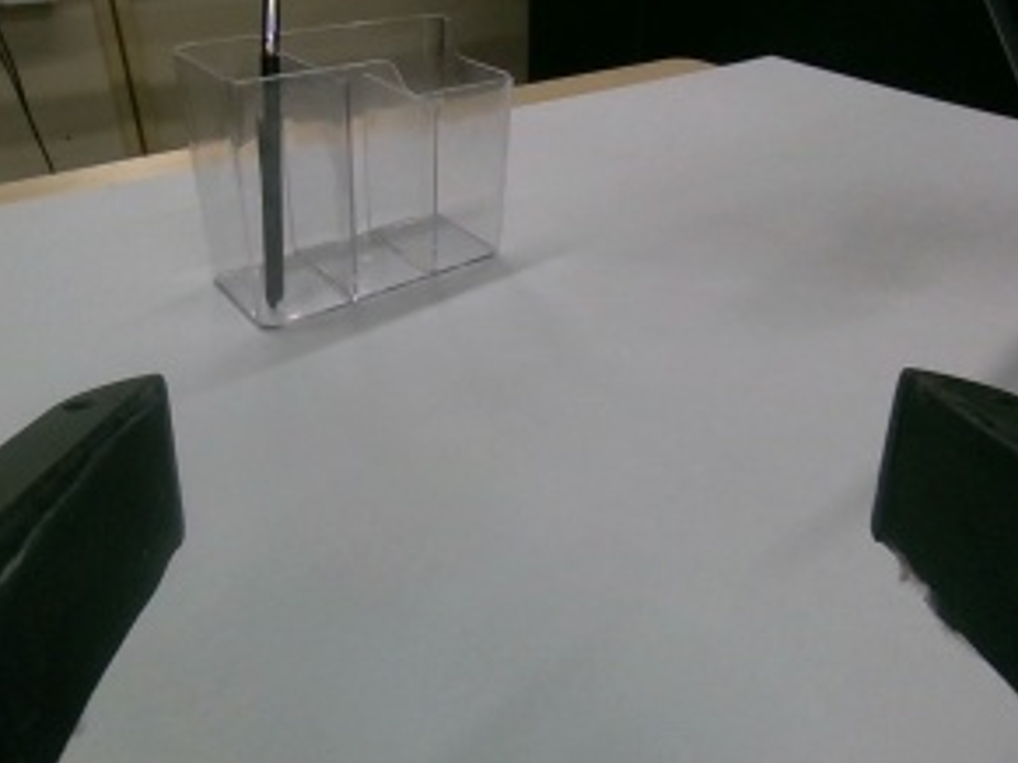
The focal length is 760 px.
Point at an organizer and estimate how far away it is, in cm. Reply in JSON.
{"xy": [383, 110], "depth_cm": 28.9}
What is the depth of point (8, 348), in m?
0.296
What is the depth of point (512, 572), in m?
0.214
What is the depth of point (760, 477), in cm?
24.8
